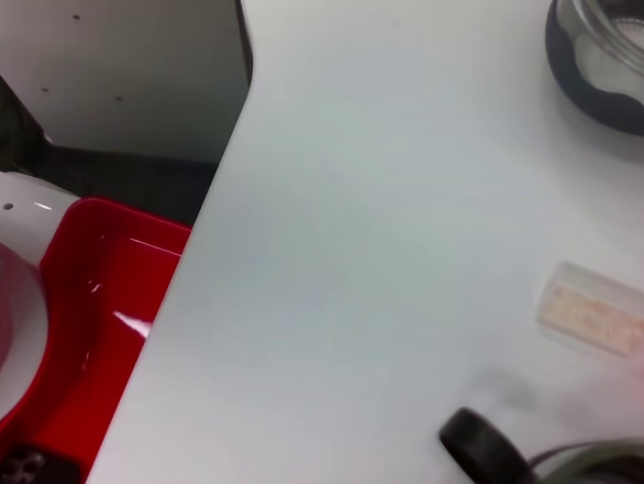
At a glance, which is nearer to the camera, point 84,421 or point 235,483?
point 235,483

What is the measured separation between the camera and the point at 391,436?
216 mm

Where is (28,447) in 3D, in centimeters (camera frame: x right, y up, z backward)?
(-30.4, -21.2, -69.7)

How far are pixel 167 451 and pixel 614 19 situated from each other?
0.226 meters

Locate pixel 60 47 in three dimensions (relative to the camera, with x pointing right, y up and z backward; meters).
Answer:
(-0.308, 0.229, -0.793)

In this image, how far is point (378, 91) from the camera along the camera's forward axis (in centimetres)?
25.4

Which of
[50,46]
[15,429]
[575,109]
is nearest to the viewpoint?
[575,109]

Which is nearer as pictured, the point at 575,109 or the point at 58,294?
the point at 575,109

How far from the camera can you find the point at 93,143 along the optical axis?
101.2 centimetres

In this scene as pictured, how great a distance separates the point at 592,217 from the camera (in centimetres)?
23.8

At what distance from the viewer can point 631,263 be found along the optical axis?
0.233m

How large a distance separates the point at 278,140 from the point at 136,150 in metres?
0.806

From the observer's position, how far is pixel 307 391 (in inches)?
8.71

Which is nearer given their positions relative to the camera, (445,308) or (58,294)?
(445,308)

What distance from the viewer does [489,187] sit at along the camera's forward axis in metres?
0.242

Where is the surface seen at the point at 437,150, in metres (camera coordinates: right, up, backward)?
(0.043, 0.034, -0.247)

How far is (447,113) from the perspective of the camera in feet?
0.824

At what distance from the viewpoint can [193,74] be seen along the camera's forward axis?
79.4cm

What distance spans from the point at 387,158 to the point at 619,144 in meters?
0.085

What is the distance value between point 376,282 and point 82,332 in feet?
1.886

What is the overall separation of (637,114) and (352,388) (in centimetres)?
13.4

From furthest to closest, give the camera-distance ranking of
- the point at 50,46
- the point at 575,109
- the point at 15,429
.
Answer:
1. the point at 50,46
2. the point at 15,429
3. the point at 575,109

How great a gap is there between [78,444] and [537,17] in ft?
2.060
